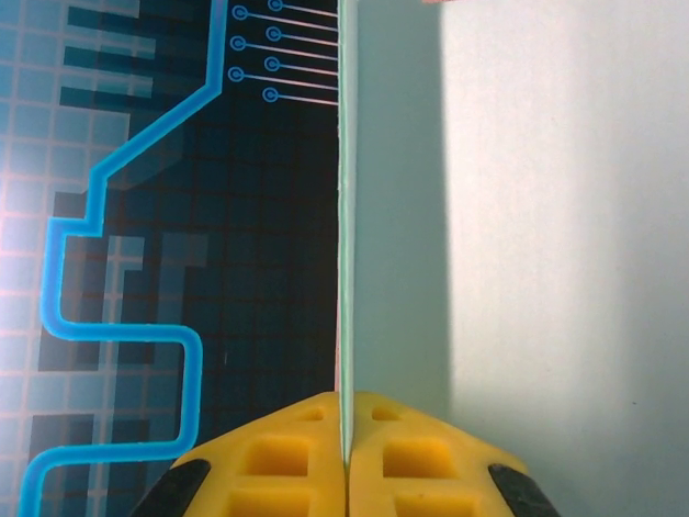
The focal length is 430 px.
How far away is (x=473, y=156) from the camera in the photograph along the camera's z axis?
0.364ft

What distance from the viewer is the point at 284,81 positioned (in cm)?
48.7

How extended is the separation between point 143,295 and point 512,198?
1.343 ft

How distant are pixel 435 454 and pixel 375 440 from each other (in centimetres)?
1.0

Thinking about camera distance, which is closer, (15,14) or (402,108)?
(402,108)

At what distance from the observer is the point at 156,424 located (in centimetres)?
42.2

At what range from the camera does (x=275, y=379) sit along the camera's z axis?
45.4 centimetres

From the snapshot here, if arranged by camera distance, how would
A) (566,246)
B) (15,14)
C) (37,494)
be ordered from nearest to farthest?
(566,246) < (37,494) < (15,14)

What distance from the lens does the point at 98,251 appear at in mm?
424

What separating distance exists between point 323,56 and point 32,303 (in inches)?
15.90

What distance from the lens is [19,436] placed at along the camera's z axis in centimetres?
39.2

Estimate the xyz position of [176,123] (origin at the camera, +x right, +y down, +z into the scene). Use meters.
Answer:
(-0.180, -0.144, 0.454)

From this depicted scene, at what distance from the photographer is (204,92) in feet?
1.521

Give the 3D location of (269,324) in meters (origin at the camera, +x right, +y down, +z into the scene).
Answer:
(-0.081, 0.070, 0.458)

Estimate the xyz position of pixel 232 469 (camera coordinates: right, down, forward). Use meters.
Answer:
(-0.016, 0.031, 0.061)

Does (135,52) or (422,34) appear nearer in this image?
(422,34)

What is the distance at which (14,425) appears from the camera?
1.285 ft

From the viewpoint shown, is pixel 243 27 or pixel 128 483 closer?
pixel 128 483

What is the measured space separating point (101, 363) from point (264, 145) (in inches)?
11.04

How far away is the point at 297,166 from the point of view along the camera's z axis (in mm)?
482

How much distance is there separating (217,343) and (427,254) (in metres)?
0.378

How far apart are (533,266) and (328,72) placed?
18.02 inches

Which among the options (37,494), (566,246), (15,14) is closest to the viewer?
(566,246)
